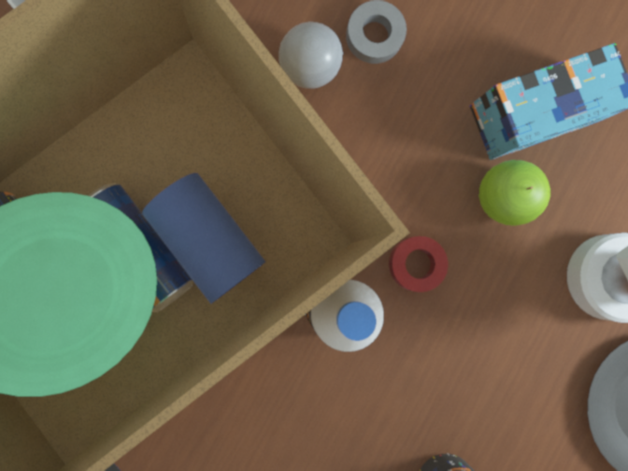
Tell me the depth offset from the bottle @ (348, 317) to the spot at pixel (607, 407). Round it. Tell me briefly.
The difference in camera distance, the spot at pixel (607, 407) minus the bottle @ (348, 317), is 18 cm.

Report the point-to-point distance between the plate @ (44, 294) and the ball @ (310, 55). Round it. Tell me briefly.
The 3D distance between the plate @ (44, 294) and the ball @ (310, 55) comes to 34 cm.

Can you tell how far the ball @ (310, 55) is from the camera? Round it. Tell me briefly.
The ball @ (310, 55) sits 57 cm from the camera.

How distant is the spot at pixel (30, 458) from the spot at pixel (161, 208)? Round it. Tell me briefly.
Going straight from the spot at pixel (161, 208) to the spot at pixel (30, 458) covers 28 cm.

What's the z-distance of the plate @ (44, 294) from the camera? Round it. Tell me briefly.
From the lens, the plate @ (44, 294) is about 51 cm away.

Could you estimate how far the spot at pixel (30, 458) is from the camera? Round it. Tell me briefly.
The estimated depth of the spot at pixel (30, 458) from the camera is 54 cm.

